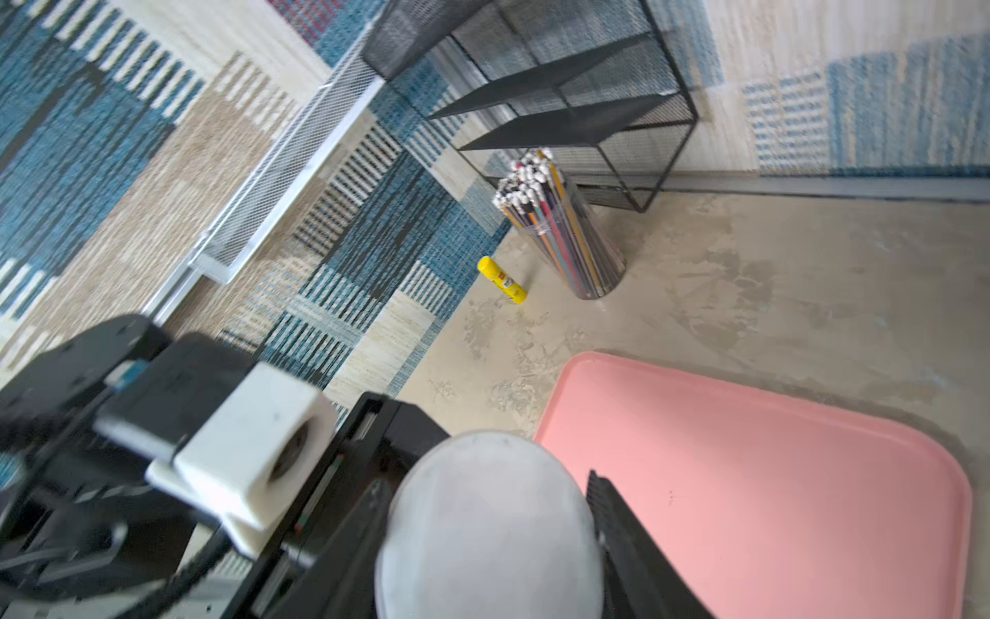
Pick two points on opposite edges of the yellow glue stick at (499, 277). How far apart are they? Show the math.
Physical size ≈ 10.1 cm
Edge pixels: (480, 259), (523, 300)
Apparent size = √((523 - 480)² + (300 - 259)²) = 59 px
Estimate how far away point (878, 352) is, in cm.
26.7
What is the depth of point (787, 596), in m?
0.23
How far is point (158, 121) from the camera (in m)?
0.48
